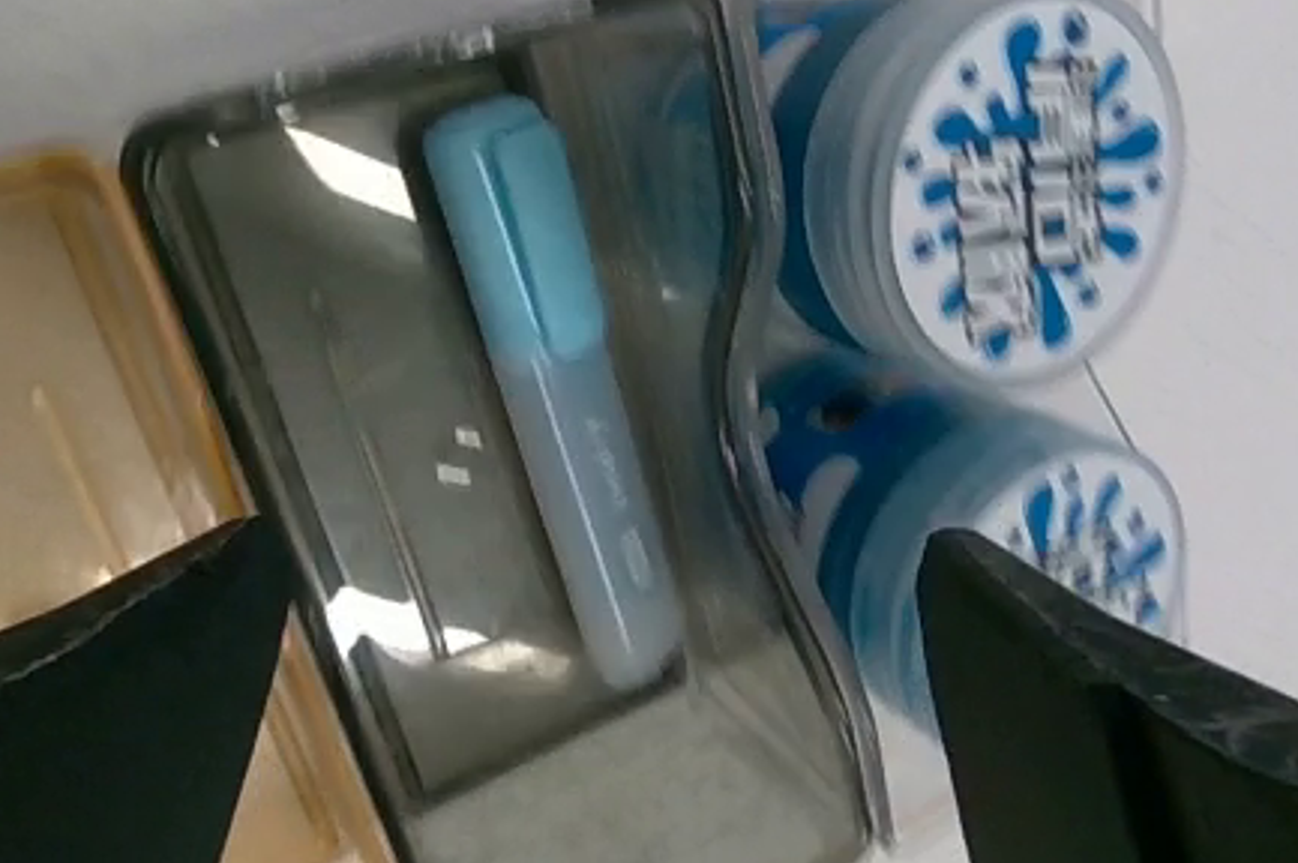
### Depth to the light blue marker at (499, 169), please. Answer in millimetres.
Roughly 203 millimetres.

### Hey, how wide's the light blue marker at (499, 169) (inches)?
Approximately 0.8 inches.

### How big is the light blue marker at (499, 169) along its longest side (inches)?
Around 4.7 inches long.

